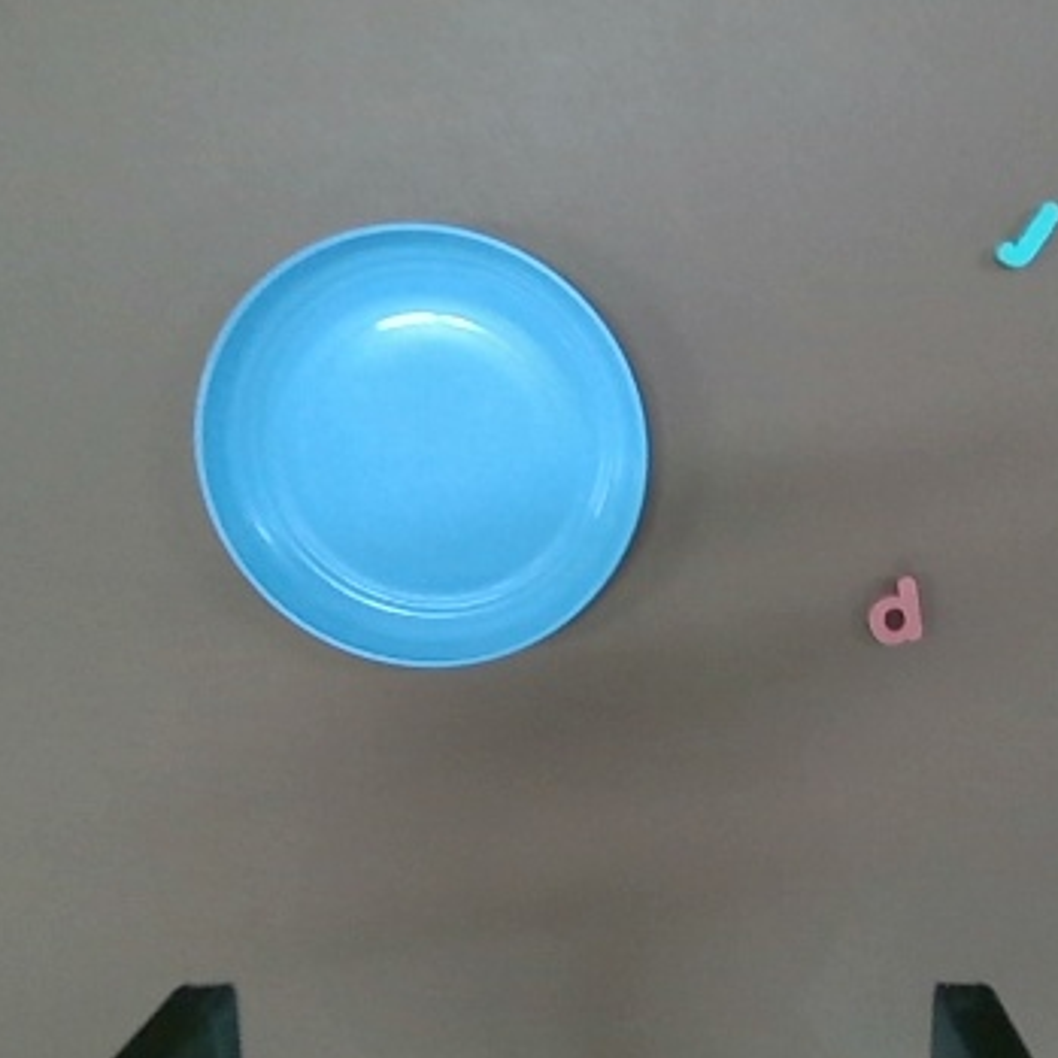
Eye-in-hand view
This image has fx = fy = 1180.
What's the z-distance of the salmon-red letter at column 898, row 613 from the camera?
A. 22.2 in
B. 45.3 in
A. 22.2 in
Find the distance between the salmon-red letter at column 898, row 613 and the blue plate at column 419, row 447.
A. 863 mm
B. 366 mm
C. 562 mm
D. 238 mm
D. 238 mm
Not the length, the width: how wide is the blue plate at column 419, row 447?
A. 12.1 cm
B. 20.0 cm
B. 20.0 cm
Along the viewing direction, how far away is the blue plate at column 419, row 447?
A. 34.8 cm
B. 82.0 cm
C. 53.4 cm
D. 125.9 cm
C. 53.4 cm
